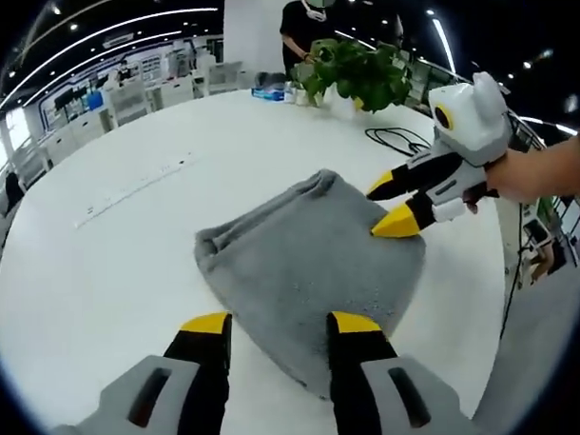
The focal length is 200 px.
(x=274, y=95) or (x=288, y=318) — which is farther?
(x=274, y=95)

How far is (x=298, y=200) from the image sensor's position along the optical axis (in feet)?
0.712

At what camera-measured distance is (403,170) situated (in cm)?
20.6

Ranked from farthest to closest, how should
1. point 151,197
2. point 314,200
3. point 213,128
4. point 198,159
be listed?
point 213,128 > point 198,159 > point 151,197 > point 314,200

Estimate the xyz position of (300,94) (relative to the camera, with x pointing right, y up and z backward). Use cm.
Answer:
(4.0, 43.8, -62.5)

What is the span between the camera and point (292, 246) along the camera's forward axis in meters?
0.177

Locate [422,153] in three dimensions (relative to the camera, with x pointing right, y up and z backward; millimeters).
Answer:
(159, 78, -195)

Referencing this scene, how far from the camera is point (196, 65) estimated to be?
2188mm

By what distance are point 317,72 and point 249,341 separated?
644 mm

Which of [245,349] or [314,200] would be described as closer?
[245,349]

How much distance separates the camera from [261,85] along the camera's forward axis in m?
0.712

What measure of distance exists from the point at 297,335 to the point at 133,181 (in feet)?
1.197

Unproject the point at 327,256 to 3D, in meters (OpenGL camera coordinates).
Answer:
(0.032, -0.034, -0.170)

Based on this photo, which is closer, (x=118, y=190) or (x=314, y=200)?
(x=314, y=200)

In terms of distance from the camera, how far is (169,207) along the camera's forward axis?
244mm

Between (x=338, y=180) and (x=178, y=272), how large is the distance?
0.686 feet

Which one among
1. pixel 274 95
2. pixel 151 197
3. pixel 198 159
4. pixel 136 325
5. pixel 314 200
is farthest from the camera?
pixel 274 95

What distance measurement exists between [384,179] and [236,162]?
241 millimetres

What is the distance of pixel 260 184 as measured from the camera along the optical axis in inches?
11.48

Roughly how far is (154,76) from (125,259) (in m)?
5.659

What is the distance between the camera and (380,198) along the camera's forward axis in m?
0.232

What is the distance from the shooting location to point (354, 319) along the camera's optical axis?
0.093m

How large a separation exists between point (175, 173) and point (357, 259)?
0.310 meters
